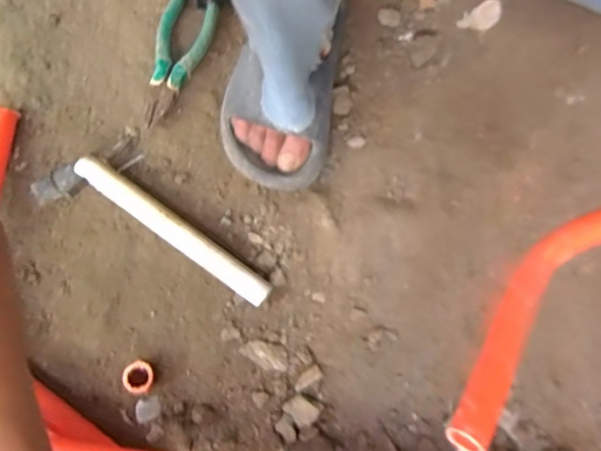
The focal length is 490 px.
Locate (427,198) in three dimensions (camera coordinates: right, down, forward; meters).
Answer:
(0.145, -0.031, 0.538)

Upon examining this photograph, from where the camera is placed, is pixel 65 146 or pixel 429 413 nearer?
pixel 429 413

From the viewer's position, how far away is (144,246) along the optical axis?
533 mm

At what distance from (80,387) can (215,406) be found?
0.421 feet

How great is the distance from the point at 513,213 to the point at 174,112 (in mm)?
402

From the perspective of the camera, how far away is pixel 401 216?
53.0 cm

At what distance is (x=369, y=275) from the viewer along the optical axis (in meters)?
0.517

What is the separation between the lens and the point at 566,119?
1.836ft

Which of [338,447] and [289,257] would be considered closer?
[338,447]

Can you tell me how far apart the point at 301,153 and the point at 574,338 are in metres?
0.352

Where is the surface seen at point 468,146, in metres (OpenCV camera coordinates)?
(0.200, -0.093, 0.556)

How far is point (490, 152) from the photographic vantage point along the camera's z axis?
21.66 inches

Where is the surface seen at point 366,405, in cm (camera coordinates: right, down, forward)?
(6.8, 17.9, 48.9)

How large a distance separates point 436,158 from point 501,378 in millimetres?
303

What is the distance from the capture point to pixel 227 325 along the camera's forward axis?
0.517 m

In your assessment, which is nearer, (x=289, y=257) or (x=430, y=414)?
(x=430, y=414)

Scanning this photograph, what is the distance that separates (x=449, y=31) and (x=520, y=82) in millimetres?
113

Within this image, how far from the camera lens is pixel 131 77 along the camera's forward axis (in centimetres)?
57.7

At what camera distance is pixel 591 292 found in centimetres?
50.3

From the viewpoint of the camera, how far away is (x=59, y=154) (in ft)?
1.826

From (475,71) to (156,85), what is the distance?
15.03 inches
